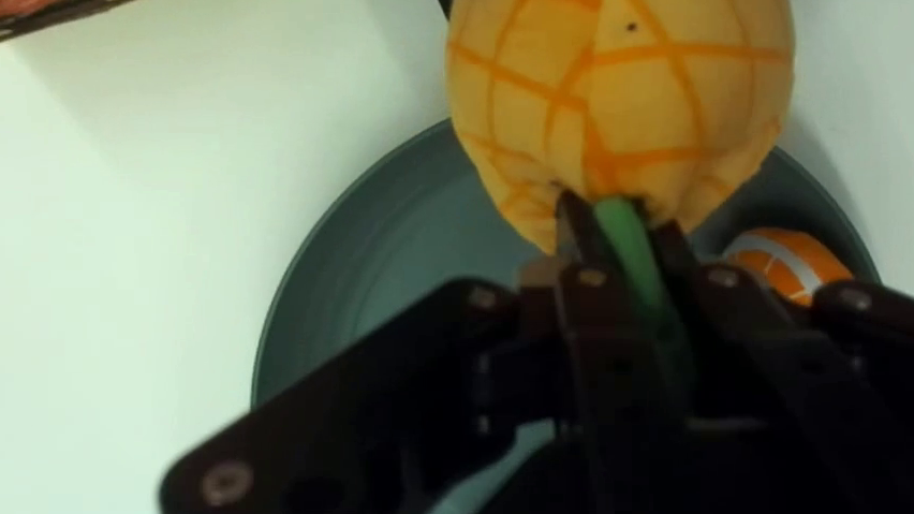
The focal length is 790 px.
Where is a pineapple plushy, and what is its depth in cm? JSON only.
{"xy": [619, 46], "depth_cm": 14.4}
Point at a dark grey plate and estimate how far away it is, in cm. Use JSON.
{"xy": [414, 231], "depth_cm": 31.2}
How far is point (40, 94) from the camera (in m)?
0.31
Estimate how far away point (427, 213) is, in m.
0.31
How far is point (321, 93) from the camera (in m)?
0.31
